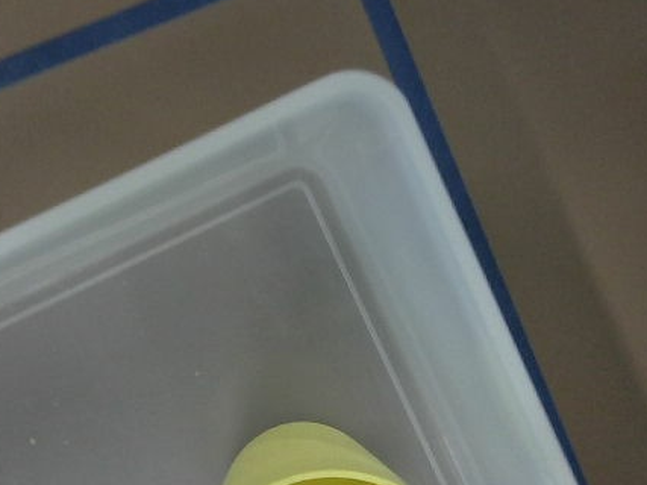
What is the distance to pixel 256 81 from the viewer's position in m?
0.29

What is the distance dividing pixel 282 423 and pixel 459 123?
5.78 inches

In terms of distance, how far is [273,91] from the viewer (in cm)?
29.6

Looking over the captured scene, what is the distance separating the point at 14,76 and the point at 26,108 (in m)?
0.01

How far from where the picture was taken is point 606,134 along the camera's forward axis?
1.024ft

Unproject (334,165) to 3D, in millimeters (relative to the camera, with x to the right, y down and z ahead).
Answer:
(4, -32, 298)

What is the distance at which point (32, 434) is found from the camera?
0.931 feet

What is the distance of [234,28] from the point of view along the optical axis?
294 millimetres

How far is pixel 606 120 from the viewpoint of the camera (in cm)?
31.2

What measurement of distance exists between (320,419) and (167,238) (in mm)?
98

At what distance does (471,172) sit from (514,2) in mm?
77

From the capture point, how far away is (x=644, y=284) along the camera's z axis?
31.3 cm

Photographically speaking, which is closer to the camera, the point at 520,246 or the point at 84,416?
the point at 84,416

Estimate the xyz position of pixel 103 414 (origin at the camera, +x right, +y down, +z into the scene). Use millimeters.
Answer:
(-90, 70, 287)

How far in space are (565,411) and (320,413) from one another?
0.10 meters

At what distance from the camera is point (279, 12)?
0.30 m

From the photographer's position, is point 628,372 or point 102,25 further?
point 628,372

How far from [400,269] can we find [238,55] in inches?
4.48

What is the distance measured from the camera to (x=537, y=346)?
308 millimetres

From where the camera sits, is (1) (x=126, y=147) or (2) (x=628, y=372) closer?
(1) (x=126, y=147)

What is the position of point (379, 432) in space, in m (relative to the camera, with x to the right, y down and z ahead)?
(0.023, 0.078, 0.300)
